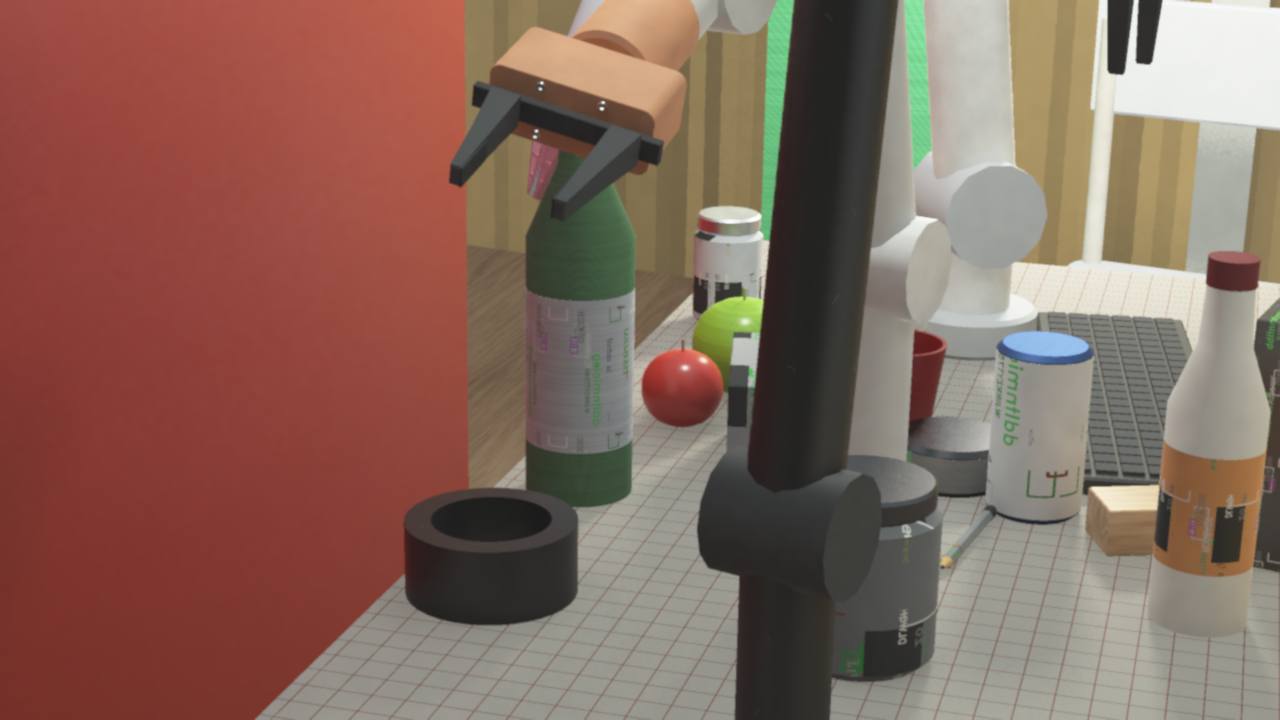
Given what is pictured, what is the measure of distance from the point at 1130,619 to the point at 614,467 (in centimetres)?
37.2

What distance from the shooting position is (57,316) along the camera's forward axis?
4.938ft

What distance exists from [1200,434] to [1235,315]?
0.07 m

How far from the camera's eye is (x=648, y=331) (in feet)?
14.11

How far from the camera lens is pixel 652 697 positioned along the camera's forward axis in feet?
3.84

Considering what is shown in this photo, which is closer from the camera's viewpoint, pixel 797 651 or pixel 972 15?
pixel 797 651

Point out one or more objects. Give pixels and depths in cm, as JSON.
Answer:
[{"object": "can", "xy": [951, 453], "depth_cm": 146.7}]

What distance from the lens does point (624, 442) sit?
1.45m

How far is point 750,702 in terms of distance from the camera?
92.8 centimetres

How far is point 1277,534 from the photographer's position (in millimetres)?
1351

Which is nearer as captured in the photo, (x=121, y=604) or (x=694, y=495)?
(x=694, y=495)

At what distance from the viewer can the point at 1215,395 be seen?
4.006 ft

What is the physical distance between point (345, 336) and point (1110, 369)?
0.73m

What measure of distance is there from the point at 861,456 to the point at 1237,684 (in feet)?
0.83

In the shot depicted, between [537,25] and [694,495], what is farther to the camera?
[537,25]

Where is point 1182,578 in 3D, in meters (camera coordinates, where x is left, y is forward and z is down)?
(-0.329, 1.255, 0.132)

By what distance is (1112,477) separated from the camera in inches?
58.37

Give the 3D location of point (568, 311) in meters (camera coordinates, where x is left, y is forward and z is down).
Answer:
(0.049, 1.406, -0.033)
